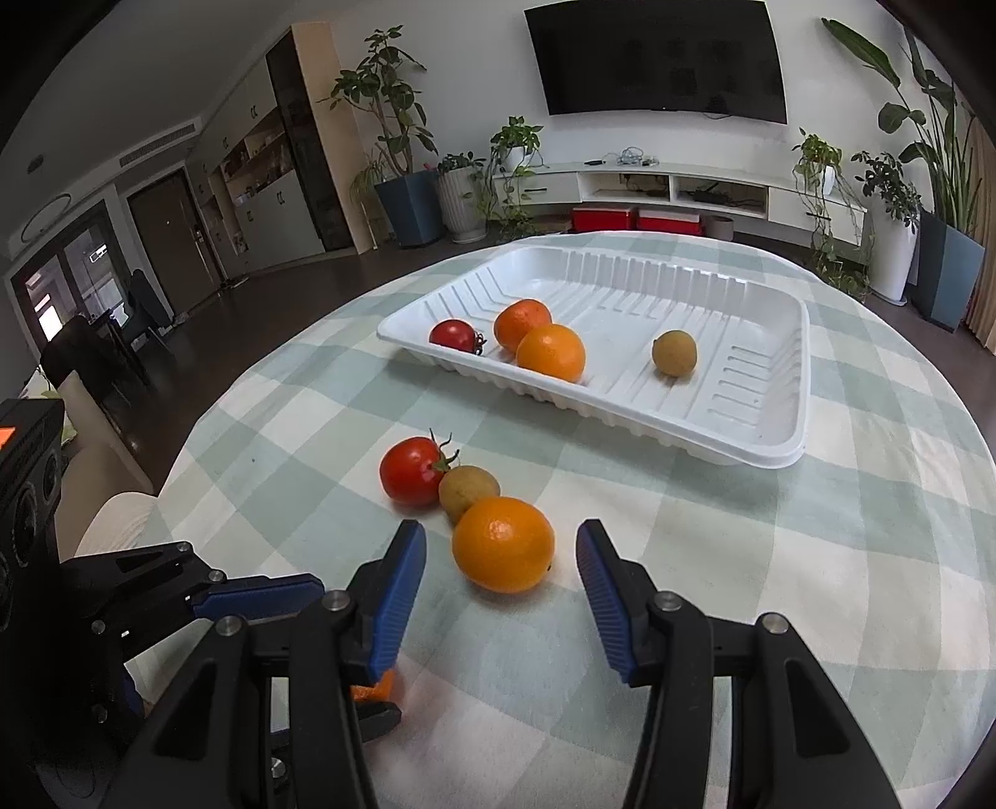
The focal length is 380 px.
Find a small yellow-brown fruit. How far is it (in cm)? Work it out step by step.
Location: (469, 492)
Edge pixels: (441, 505), (489, 472)
Apparent span = sqrt((489 - 441)**2 + (505 - 472)**2) = 58 px
Actual span ~ 2.5 cm
Depth = focal length * actual span / apparent span = 380 * 2.5 / 58 = 16.4 cm
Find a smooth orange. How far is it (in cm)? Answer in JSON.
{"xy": [503, 545], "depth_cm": 12.6}
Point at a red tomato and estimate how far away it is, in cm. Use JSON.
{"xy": [413, 470], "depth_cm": 16.8}
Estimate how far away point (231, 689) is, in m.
0.046
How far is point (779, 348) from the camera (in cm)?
20.5
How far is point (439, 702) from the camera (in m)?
0.112
